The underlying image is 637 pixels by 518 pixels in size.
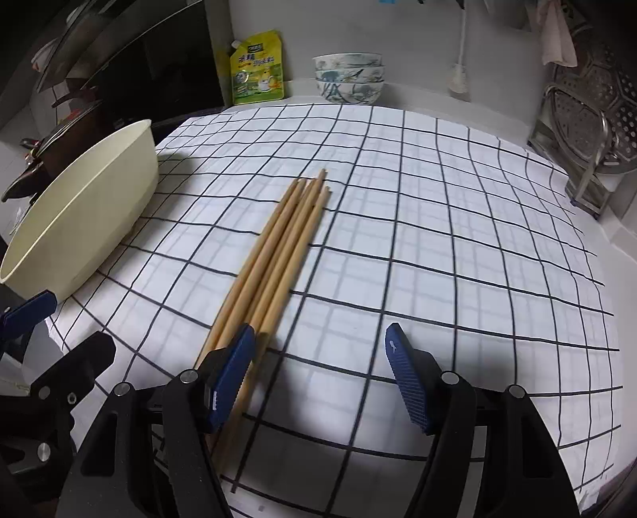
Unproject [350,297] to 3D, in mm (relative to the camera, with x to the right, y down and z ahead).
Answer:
(18, 15, 144)

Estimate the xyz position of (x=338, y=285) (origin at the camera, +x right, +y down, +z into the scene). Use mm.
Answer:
(11, 8, 149)

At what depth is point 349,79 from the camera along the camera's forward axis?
280 mm

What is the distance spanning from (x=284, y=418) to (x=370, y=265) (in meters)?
0.106

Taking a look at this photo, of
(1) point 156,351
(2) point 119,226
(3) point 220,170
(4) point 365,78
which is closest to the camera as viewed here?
(1) point 156,351

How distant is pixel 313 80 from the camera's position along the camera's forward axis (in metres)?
0.395

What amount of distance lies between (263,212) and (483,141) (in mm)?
302

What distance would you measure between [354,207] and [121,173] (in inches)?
8.36

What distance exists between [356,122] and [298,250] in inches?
9.45

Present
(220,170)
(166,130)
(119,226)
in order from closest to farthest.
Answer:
(119,226)
(220,170)
(166,130)

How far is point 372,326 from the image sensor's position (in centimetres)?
13.2

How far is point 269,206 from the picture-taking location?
0.198 meters

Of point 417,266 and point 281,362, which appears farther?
point 417,266

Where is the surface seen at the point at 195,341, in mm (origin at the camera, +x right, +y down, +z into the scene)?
(-75, 42, 130)

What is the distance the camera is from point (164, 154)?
0.304 metres

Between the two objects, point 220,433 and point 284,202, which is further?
point 284,202

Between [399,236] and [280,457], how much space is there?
16.0 centimetres

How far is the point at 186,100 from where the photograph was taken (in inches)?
16.34

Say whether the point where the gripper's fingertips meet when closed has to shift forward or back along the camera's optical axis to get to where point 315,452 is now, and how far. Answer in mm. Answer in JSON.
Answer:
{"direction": "back", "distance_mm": 35}

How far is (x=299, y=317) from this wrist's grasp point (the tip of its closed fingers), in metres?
0.019

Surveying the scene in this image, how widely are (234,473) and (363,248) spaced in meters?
0.160

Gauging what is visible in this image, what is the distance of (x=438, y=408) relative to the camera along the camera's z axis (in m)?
0.062

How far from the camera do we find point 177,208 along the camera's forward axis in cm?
21.0

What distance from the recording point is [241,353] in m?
0.097

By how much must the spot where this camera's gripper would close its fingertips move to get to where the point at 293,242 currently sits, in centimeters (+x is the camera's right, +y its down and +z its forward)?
(-2.0, -5.7, 3.9)

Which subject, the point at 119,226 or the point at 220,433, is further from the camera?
the point at 119,226

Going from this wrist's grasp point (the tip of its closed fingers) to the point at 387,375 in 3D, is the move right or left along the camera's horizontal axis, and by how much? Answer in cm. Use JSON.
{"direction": "right", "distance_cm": 3.4}
